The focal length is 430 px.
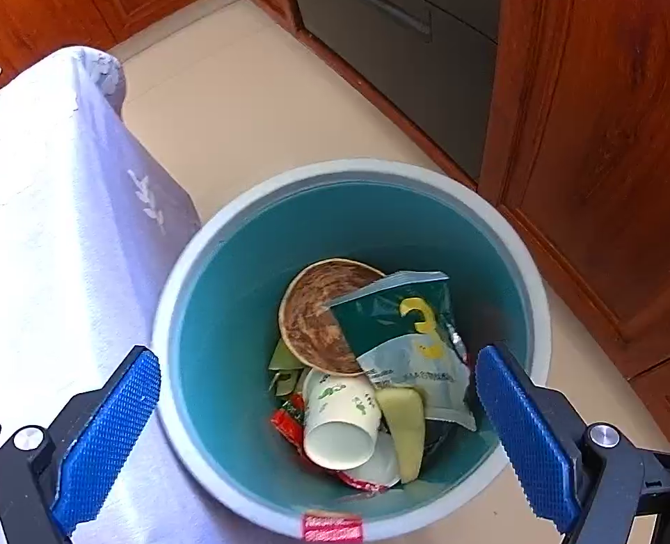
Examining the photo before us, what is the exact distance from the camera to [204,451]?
0.716ft

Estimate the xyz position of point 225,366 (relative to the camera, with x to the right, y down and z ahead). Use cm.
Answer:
(-8.4, 7.4, 31.8)

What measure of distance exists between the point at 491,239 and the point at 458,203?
31 millimetres

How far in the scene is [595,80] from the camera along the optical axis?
29.5 cm

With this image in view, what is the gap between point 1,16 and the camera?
30.43 inches

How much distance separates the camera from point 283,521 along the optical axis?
0.189 metres

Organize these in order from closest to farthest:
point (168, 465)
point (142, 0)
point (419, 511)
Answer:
point (419, 511)
point (168, 465)
point (142, 0)

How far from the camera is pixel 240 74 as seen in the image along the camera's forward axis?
1.000 meters

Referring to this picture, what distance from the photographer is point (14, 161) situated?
10.99 inches

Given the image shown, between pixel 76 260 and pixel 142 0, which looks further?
pixel 142 0

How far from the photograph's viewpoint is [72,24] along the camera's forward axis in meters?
0.943

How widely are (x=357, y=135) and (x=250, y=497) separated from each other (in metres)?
0.764

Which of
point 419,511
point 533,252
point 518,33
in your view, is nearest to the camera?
point 419,511

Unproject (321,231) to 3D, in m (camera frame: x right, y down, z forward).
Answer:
(-0.011, -0.031, 0.326)

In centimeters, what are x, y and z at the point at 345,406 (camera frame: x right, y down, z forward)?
(0.8, 10.0, 30.6)

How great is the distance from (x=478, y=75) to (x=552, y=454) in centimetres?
48.2

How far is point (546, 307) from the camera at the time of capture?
8.32 inches

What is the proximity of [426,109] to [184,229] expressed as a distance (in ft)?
1.344

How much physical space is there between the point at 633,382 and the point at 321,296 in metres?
0.459

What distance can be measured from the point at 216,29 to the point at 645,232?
125.8cm

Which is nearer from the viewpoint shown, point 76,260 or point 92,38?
point 76,260

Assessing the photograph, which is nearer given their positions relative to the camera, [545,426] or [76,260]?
[545,426]

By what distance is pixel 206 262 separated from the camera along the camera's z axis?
0.901 feet
